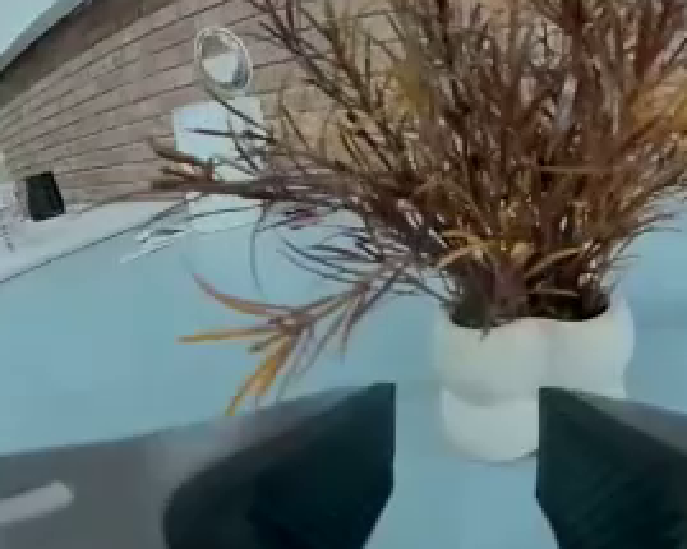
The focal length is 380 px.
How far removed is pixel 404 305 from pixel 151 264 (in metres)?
0.413

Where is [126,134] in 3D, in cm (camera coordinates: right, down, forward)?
(-69.0, -40.1, 114.2)

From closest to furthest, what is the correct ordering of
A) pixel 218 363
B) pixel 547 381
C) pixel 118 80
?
pixel 547 381
pixel 218 363
pixel 118 80

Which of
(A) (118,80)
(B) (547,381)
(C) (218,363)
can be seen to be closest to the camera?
(B) (547,381)

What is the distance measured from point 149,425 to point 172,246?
443mm

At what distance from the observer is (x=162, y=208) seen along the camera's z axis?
104.5 centimetres

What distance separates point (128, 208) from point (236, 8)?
657 mm

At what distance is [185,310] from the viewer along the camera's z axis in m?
0.410

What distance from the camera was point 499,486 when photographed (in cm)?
16.0

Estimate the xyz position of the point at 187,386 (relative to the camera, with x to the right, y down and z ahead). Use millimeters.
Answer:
(-114, 82, 288)

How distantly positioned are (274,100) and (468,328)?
80.4cm

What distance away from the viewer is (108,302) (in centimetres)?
46.3

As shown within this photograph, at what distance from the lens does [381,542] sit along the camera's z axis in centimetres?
15.3

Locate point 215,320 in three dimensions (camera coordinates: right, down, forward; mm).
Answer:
(-120, 44, 378)

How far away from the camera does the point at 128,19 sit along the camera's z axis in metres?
0.974

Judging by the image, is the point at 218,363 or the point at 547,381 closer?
the point at 547,381

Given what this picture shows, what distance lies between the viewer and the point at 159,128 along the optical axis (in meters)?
1.051

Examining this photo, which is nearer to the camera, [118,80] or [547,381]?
[547,381]

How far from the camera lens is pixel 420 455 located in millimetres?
190

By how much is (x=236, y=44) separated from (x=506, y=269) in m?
0.709

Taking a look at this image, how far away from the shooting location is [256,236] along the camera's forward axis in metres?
0.604

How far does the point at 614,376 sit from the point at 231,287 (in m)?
0.392
